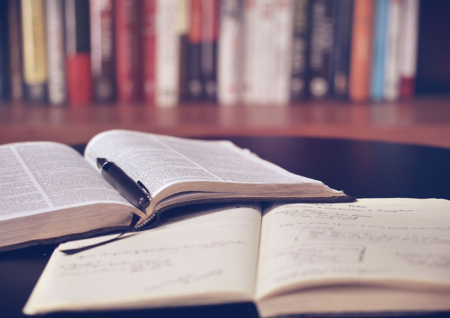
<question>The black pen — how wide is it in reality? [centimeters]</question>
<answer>1.2 centimetres</answer>
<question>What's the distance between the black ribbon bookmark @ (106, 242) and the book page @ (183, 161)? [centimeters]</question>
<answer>11.3 centimetres</answer>
